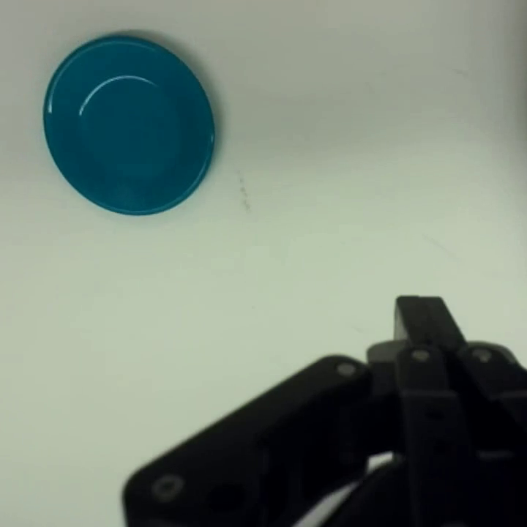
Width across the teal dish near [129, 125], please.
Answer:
3.9 inches
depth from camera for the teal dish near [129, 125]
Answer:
12.2 inches
